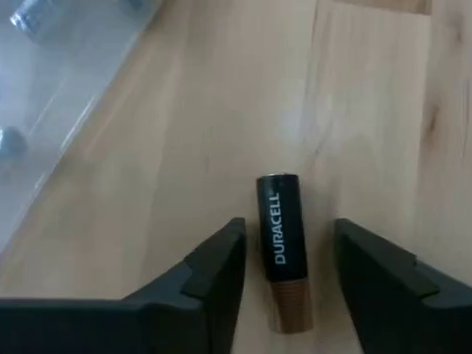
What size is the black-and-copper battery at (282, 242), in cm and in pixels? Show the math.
Physical size: about 4.5 cm
Edge pixels: (276, 174), (292, 332)
Apparent size = sqrt((292 - 276)^2 + (332 - 174)^2) = 159 px
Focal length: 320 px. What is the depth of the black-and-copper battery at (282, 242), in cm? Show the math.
Depth = focal length * physical size / apparent size = 320 * 4.5 / 159 = 9.1 cm
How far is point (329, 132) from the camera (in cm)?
10.5
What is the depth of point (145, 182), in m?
0.101
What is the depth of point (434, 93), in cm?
10.7
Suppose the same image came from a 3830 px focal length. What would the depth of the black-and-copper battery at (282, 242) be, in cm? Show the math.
Depth = focal length * physical size / apparent size = 3830 * 4.5 / 159 = 108.4 cm
